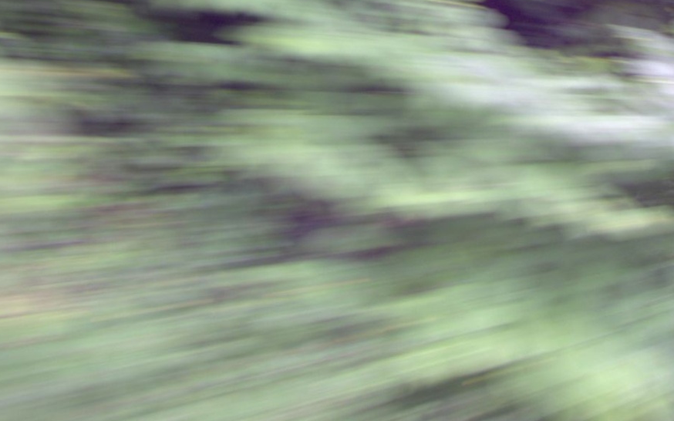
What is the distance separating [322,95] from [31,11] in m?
2.14

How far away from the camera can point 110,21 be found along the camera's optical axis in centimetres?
458

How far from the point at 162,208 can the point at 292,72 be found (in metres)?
0.93

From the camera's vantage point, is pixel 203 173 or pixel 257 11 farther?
pixel 203 173

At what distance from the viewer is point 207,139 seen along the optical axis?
327 centimetres

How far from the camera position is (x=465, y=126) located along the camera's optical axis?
285 centimetres

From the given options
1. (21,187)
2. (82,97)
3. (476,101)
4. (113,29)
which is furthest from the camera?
(113,29)

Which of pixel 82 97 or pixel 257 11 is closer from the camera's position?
pixel 257 11

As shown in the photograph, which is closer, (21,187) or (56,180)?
(21,187)

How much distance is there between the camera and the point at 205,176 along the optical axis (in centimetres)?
457

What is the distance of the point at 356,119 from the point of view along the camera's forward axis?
3.17m

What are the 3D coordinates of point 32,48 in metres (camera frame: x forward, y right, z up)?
(4.23, -1.63, 0.85)

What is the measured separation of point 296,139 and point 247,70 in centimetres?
103

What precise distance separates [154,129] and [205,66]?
1027 mm

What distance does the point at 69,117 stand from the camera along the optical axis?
418cm

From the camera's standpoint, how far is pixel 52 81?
4.24 metres

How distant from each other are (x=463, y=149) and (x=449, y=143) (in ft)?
0.68

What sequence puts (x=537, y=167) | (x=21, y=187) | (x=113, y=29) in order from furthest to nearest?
1. (x=113, y=29)
2. (x=21, y=187)
3. (x=537, y=167)

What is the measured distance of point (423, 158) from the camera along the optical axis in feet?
9.13

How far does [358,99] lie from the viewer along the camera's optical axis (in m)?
3.24

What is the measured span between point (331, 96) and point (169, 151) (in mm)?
1304

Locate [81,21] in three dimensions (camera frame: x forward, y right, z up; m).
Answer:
(4.24, -1.38, 1.00)

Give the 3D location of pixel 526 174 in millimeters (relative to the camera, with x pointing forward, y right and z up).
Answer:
(3028, 764, 137)
